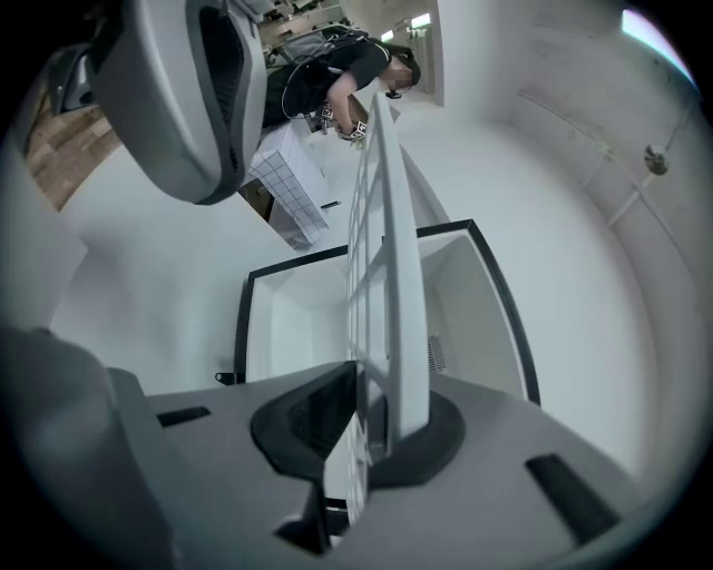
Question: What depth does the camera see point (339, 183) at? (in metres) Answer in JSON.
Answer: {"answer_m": 1.479}

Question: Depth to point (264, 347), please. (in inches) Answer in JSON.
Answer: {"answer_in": 11.6}

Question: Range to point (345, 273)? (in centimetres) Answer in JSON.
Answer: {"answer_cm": 33.0}

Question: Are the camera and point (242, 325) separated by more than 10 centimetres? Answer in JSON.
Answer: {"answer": true}

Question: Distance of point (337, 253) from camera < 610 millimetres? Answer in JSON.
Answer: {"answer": true}

